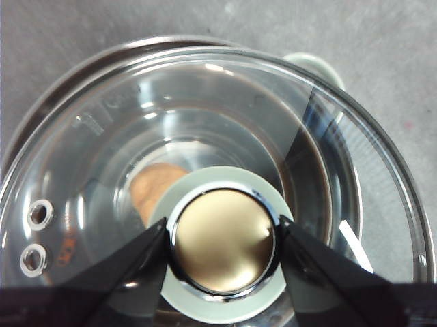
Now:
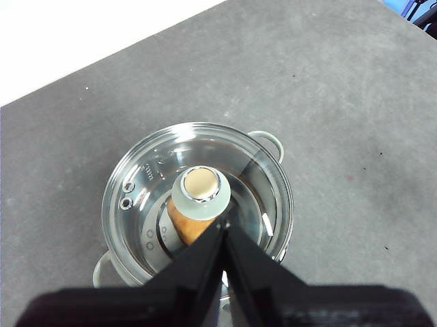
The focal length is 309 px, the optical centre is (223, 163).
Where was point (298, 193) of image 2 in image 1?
hidden
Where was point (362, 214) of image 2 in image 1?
[419, 180]
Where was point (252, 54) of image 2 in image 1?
out of view
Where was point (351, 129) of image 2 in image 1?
[417, 46]
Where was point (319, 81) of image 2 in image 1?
out of view
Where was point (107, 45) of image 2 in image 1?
out of view
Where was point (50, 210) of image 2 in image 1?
out of view
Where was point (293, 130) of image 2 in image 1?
[333, 43]
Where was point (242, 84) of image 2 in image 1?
out of view
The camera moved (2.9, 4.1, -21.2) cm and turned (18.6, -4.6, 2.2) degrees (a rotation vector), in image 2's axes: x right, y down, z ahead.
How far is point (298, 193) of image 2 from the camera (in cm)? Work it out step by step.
Same point in image 1: hidden, so can't triangulate
Estimated depth ~ 56.6 cm
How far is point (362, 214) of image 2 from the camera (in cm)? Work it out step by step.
Same point in image 1: (419, 180)
Lens distortion: small
With the camera's turn undone = (419, 180) rotated by (-18.6, 4.6, -2.2) degrees = (475, 281)
Disparity in x = 475 - 362 = 113 px
Pixels from centre = 475 - 223 = 252 px
Depth = (focal length * move right - pixels from centre * move ahead) / disparity = (309 * 2.9 - 252 * (-21.2)) / 113 = (896.1 - (-5342.4)) / 113 = 6238.5 / 113 = 55.2 cm
